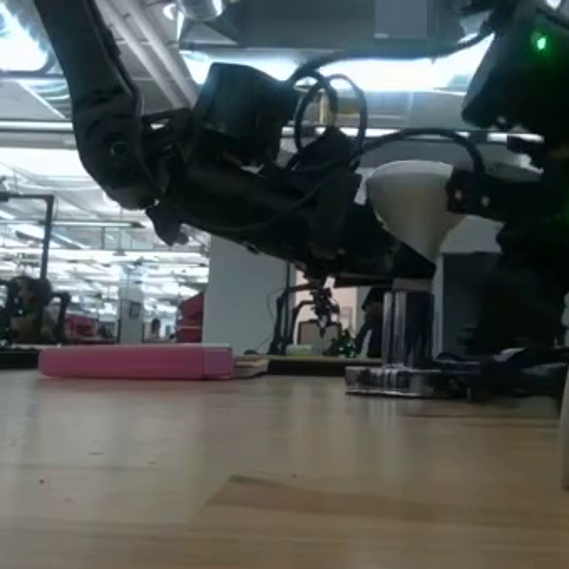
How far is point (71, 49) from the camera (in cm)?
40.6
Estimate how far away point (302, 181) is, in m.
0.412
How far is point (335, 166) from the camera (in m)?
0.348
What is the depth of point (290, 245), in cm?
41.5
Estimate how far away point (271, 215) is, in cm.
40.9
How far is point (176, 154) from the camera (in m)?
0.469
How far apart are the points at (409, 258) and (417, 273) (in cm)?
1.3
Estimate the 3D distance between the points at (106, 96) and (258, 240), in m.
0.151
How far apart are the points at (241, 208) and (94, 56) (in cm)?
15.8
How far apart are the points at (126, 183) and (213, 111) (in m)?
0.088
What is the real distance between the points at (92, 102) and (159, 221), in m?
0.095
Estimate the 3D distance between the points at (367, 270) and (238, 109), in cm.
15.9
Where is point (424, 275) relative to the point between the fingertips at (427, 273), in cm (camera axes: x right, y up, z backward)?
-0.6, -0.2, 2.1
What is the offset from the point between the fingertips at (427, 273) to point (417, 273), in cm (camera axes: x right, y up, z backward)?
-1.1, -0.1, 2.3
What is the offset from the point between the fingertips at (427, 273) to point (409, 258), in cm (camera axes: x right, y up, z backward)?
-1.8, 1.0, 2.5
